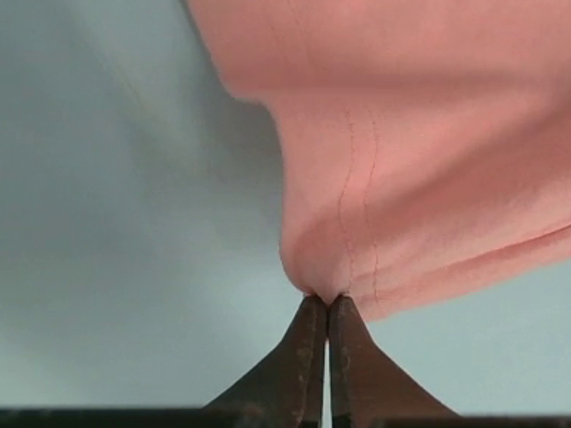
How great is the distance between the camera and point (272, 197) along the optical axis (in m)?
0.176

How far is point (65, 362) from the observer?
0.655 feet

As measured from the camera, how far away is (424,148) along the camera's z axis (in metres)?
0.167

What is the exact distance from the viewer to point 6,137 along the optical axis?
162 millimetres

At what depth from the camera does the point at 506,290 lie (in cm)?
19.9

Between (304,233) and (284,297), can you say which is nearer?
(304,233)

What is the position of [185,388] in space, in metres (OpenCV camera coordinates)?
(-0.037, 0.063, 0.209)

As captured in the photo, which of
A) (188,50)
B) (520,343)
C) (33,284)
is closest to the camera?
(188,50)

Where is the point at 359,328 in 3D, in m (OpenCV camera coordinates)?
(0.015, 0.024, 0.117)

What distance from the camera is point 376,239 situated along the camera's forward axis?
17.1cm

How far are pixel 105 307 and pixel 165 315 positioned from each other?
0.063 feet

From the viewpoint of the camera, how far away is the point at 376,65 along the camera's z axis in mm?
161

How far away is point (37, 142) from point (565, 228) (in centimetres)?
16.2

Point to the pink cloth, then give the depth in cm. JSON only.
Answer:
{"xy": [492, 77], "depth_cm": 16.3}

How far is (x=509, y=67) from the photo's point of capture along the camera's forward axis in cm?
16.2

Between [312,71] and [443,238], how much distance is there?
0.063 m

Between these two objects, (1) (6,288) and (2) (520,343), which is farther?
(2) (520,343)

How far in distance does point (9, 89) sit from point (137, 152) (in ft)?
0.115
